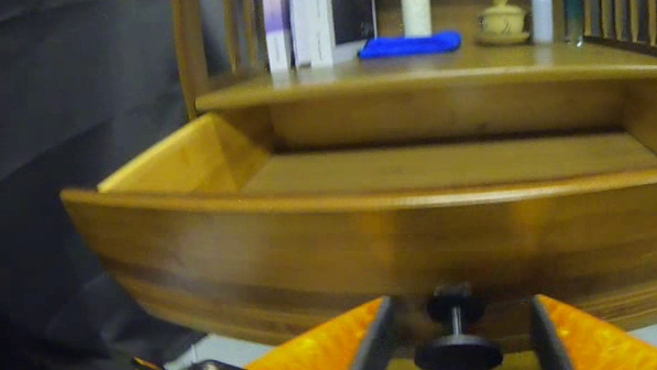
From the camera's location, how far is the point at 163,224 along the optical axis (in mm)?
176

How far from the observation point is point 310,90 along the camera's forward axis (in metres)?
0.326

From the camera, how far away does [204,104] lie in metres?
0.369

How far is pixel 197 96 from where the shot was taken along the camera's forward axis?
37.2cm

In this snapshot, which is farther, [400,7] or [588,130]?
[400,7]

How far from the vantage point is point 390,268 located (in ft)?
0.474

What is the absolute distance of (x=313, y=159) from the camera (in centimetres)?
48.0

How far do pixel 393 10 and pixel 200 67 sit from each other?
15.15 inches

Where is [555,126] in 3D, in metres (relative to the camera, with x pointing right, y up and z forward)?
(0.292, 0.087, 0.396)

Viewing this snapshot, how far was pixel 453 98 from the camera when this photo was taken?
1.377ft

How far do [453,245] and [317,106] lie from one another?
38.2 cm

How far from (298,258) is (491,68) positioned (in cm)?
25.3

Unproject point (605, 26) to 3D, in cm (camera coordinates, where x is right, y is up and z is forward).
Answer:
(40.6, 28.3, 38.0)

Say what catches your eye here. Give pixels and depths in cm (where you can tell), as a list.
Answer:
- countertop [450, 65]
- black knob [457, 335]
- blue cloth [411, 44]: 45.6 cm

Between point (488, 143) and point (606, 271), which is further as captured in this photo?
point (488, 143)

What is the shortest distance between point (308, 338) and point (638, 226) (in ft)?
0.449

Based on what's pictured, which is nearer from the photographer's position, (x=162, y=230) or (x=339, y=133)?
(x=162, y=230)

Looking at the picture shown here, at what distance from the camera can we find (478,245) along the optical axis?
12.7cm
